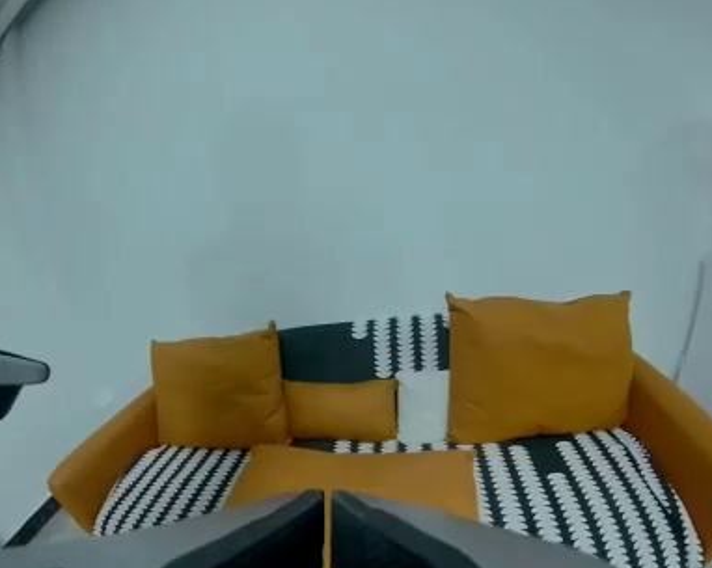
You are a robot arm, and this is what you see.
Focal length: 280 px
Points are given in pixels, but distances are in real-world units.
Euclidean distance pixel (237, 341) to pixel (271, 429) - 10.8 in
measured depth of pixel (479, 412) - 24.0 in
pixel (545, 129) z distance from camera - 27.3 in
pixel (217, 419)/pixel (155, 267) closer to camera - Pixel (217, 419)
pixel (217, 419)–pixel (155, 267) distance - 25.0 in
